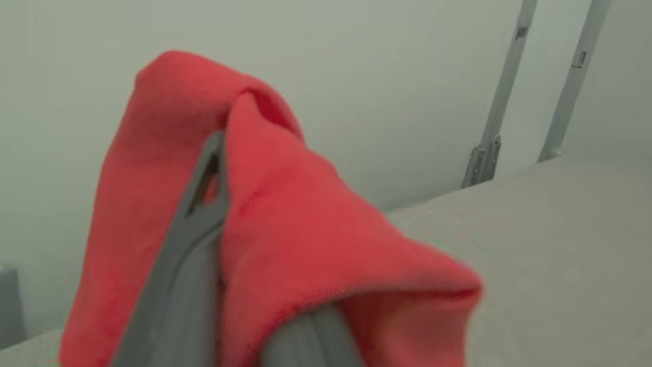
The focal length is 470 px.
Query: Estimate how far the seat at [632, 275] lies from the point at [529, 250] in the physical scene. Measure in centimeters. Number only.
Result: 8.9
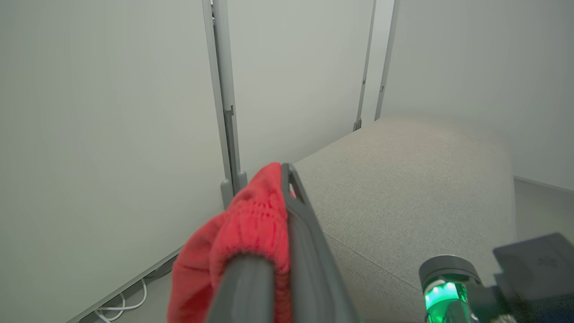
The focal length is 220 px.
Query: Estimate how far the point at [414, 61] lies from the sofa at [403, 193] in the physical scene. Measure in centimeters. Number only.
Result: 105.2
